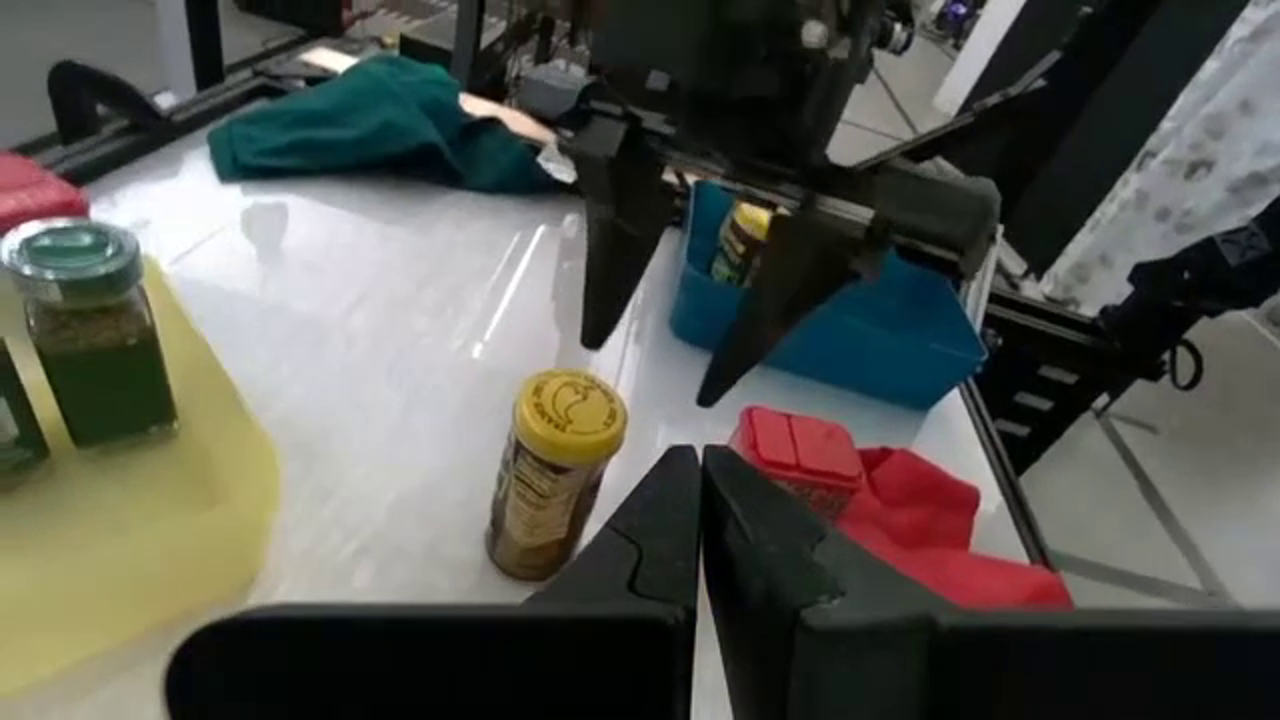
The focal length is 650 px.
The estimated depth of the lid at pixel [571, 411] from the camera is 28 centimeters.
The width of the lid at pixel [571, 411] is 5 centimeters.
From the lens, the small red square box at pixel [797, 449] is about 35 centimeters away.
